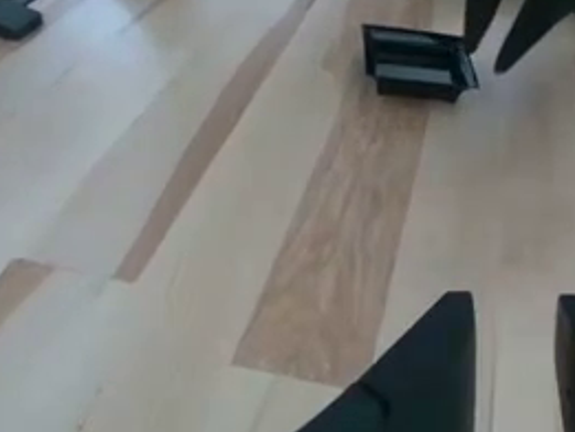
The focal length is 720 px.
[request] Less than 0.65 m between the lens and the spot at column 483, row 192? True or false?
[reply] true
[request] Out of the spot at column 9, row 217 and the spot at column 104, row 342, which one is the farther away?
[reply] spot at column 9, row 217
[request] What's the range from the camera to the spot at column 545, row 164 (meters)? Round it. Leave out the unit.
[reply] 0.34
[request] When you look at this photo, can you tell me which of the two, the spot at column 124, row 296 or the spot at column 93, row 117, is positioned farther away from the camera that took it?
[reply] spot at column 93, row 117
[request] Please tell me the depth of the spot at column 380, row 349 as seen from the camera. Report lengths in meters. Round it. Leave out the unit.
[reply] 0.25
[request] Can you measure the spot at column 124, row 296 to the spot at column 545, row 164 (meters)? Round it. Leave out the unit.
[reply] 0.21
